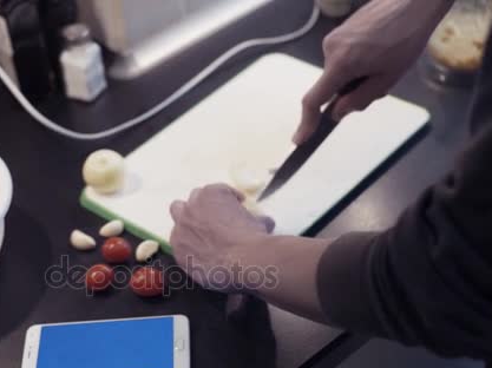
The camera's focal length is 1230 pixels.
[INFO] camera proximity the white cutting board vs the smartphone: The smartphone
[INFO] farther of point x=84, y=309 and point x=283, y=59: Point x=283, y=59
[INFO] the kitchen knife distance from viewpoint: 1.25 m
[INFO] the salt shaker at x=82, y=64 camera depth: 1.38 m
